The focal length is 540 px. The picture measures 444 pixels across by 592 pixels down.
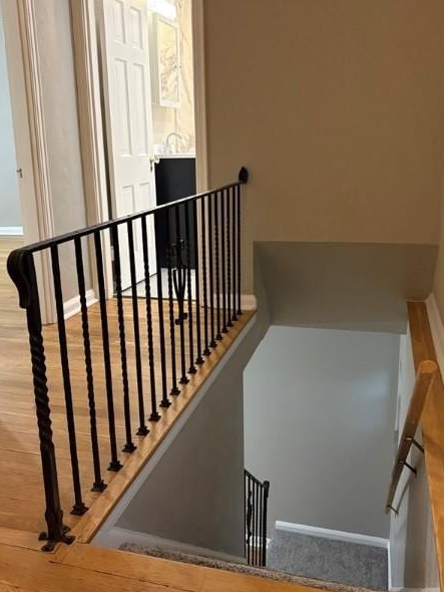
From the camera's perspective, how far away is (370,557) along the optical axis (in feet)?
20.3

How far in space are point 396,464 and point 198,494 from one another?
3.13ft

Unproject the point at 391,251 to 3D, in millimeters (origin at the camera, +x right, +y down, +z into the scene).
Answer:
(1056, -281, 3387)

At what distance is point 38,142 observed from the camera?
3.10m

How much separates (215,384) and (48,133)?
1816mm

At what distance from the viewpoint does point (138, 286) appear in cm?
427

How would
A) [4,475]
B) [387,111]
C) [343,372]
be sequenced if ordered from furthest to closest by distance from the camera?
[343,372] → [387,111] → [4,475]

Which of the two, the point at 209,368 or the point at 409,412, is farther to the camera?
the point at 209,368

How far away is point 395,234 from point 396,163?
1.41ft

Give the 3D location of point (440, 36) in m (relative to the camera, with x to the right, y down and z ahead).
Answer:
(1.19, -1.41, 2.91)

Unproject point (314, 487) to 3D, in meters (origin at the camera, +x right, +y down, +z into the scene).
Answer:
(1.07, 2.22, 6.40)

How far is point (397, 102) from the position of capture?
3073mm

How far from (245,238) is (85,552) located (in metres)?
2.33

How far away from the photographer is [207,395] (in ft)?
8.84

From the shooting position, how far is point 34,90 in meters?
3.02

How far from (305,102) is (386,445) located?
4.20 meters

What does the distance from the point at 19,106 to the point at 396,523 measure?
377cm

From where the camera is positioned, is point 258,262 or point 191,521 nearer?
point 191,521

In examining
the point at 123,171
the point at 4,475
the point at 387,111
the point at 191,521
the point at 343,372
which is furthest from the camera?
the point at 343,372

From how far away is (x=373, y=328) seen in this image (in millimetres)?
4003

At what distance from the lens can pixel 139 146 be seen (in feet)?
13.5

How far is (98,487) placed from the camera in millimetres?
1755

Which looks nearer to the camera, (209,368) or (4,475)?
(4,475)
